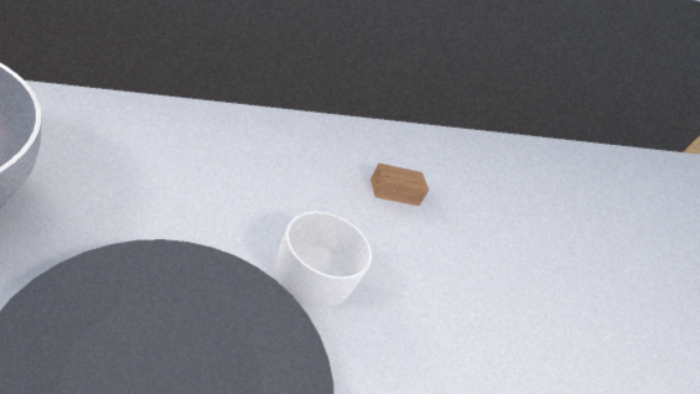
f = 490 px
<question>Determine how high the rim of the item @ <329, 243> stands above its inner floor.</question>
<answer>1.5in</answer>
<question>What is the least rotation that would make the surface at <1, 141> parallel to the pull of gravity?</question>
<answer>44°</answer>
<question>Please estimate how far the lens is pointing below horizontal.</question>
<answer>36°</answer>
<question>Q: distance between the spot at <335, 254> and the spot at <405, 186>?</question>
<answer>5.4in</answer>
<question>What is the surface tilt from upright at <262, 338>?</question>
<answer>70°</answer>
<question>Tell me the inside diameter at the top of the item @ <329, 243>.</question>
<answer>2.8in</answer>
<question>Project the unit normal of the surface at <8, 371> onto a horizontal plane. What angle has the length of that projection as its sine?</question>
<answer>17°</answer>
